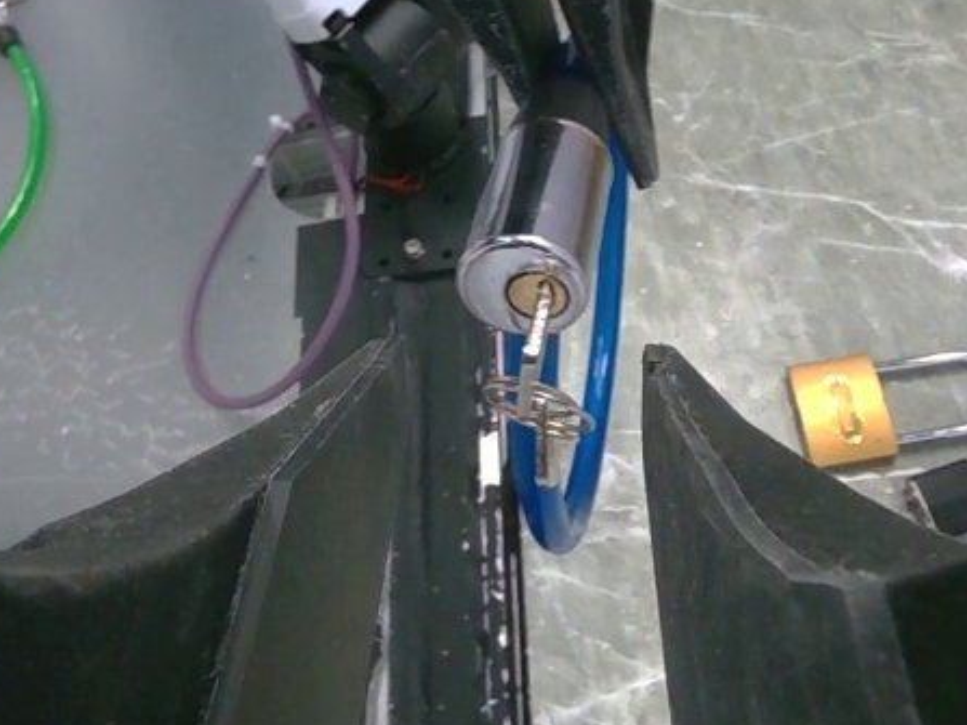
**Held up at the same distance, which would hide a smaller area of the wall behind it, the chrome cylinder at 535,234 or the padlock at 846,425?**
the chrome cylinder

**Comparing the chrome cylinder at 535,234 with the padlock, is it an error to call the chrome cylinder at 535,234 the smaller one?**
no

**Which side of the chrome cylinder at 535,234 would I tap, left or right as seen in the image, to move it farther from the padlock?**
right

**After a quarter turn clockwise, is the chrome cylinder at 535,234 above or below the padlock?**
above

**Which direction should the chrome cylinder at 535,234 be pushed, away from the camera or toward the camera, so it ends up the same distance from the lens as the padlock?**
away from the camera

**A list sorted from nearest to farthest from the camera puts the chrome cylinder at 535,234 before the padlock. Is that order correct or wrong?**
correct

